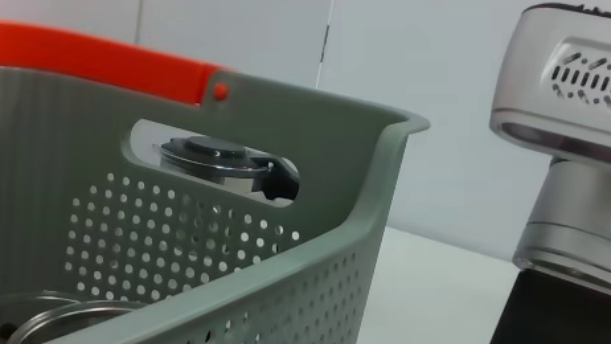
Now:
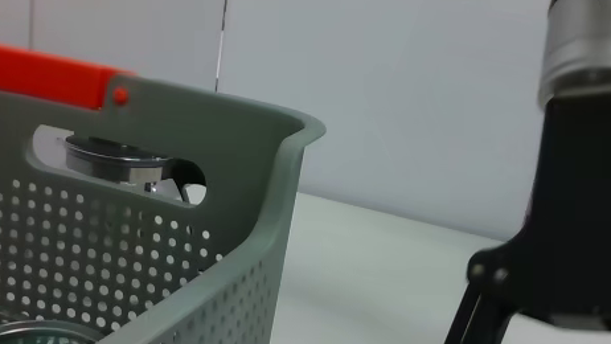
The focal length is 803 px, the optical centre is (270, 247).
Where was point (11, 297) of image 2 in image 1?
[96, 291]
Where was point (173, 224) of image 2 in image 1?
[263, 223]
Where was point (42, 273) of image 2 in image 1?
[128, 268]
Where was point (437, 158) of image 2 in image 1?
[536, 197]
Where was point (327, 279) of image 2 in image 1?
[414, 309]
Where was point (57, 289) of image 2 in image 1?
[141, 285]
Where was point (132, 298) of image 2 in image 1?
hidden
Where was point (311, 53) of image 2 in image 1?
[410, 85]
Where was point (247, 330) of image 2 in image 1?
[335, 325]
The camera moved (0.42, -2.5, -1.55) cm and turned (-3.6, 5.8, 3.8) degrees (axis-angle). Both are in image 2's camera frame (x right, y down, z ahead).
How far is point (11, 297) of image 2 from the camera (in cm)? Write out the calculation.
Match in image 1: (96, 291)
Lens distortion: small
Without the rotation = (96, 291) rotated by (3.6, -5.8, -3.8) degrees = (11, 255)
Shift in y = 255 - 297 = -42 px
Pixels from centre = 255 - 247 = 8 px
Depth = (focal length * move down - pixels from centre * move ahead) / shift = (803 * (-2.5) - 8 * (-1.55)) / (-42) = (-2007.5 - (-12.4)) / (-42) = -1995.1 / (-42) = 47.5 cm
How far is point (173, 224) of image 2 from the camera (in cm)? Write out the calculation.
Match in image 1: (263, 223)
Lens distortion: small
Without the rotation = (263, 223) rotated by (3.6, -5.8, -3.8) degrees = (178, 175)
Shift in y = 175 - 224 = -49 px
Pixels from centre = 175 - 247 = -72 px
Depth = (focal length * move down - pixels from centre * move ahead) / shift = (803 * (-2.5) - (-72) * (-1.55)) / (-49) = (-2007.5 - 111.6) / (-49) = -2119.1 / (-49) = 43.2 cm
